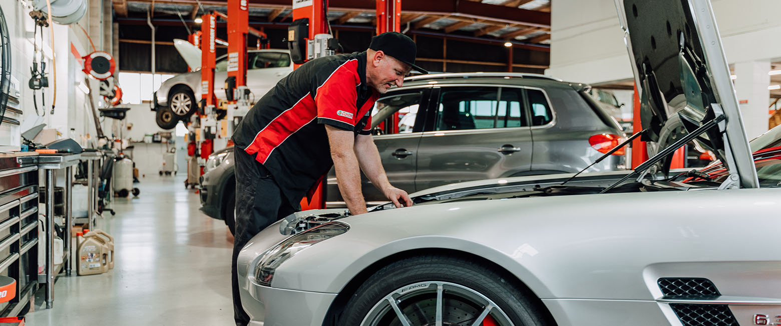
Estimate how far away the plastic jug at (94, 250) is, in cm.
368.2
